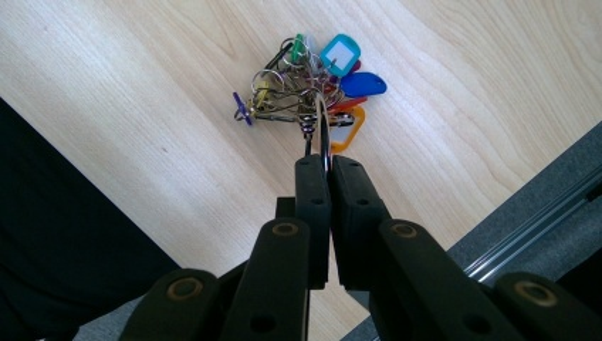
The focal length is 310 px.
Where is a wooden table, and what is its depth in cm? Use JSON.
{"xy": [141, 107], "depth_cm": 21.2}
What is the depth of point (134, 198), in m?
0.22
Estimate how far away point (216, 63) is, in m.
0.21
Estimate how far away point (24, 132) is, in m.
0.21
